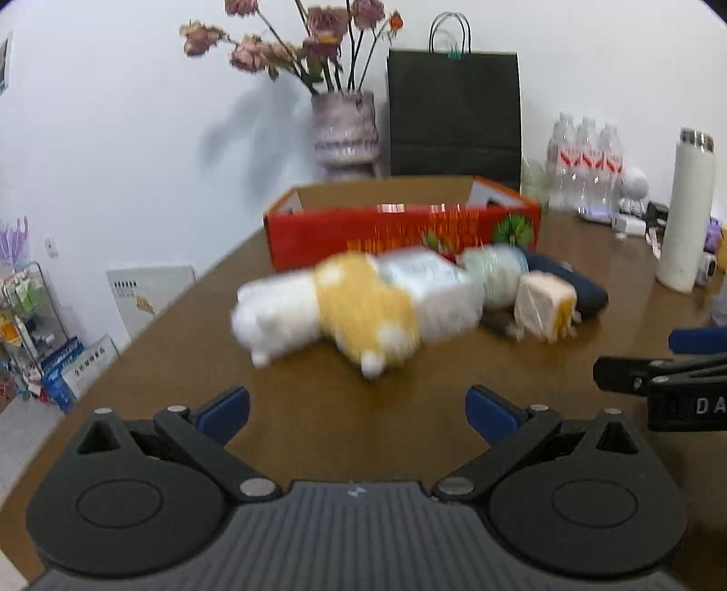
Operator: Could you work out the distance between the spot at (371,61) and the spot at (281,400) in millimetres? Reply in plain English.
Robot: The real-world distance between the spot at (371,61) and the spot at (281,400) is approximately 695mm.
Operator: Could you work out the distance between the spot at (120,138) and the spot at (604,135) in millimetres? Reply in plain English.
Robot: The real-world distance between the spot at (120,138) and the spot at (604,135) is approximately 1288mm.
Operator: Could you work out the distance between the spot at (152,387) and the spot at (644,267) in millimetres? Reply in plain English.
Robot: The real-world distance between the spot at (152,387) and the spot at (644,267) is approximately 607mm.
Operator: If I'm looking through this camera, how far away is the spot at (152,387) in millimetres? Reply in plain English.
Robot: Seen from the camera, the spot at (152,387) lies at a depth of 223mm.
